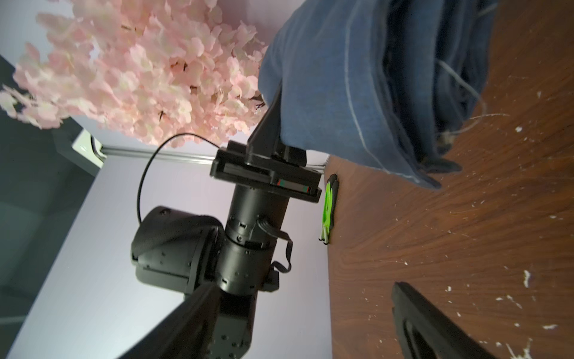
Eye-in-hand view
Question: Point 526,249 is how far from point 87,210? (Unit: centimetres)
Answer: Roughly 114.4 centimetres in a straight line.

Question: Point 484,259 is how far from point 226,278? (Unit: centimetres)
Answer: Roughly 26.3 centimetres in a straight line.

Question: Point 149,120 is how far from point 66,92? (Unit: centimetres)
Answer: Roughly 9.4 centimetres in a straight line.

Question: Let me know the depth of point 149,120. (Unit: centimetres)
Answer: Somewhere near 33.6 centimetres.

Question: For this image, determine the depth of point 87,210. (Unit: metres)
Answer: Roughly 0.768 metres from the viewpoint.

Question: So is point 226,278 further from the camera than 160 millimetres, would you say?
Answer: yes

